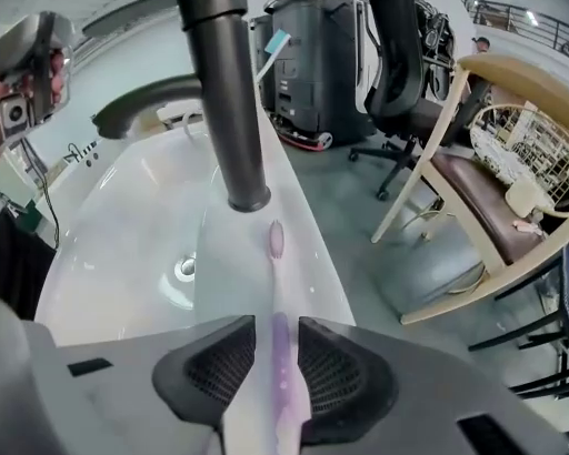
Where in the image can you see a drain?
(186, 270)

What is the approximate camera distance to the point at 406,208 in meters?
0.823

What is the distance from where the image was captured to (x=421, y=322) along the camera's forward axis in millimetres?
479

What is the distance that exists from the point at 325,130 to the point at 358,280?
3.254 ft

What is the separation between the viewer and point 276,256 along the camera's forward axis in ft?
0.441

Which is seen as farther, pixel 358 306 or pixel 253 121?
pixel 358 306

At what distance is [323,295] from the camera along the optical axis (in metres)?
0.114

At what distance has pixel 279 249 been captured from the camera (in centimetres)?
13.4

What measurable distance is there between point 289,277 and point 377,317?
22.56 inches

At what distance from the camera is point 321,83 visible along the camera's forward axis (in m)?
0.843

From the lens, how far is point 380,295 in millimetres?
556

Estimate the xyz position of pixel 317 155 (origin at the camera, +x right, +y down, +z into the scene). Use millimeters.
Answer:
(229, -497, 1119)

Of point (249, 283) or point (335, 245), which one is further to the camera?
point (335, 245)

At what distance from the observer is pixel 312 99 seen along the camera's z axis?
912 mm

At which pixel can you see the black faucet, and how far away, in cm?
(225,101), 9.7 cm

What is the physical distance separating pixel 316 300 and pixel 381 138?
164.5cm

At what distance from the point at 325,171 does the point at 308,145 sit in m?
0.285

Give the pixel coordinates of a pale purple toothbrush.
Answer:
(278,291)

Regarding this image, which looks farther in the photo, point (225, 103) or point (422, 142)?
point (422, 142)

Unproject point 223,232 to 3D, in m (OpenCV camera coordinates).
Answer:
(-0.060, 0.005, 0.160)
